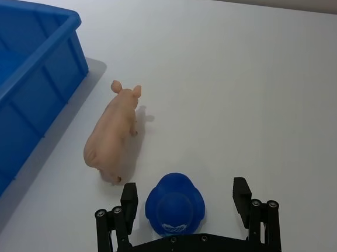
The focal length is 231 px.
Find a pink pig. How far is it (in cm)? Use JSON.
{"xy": [111, 142], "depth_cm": 18.2}
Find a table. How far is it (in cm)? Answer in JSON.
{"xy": [272, 93], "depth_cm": 27.9}
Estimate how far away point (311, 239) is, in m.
0.187
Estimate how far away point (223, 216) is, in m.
0.196
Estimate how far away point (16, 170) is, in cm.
21.2
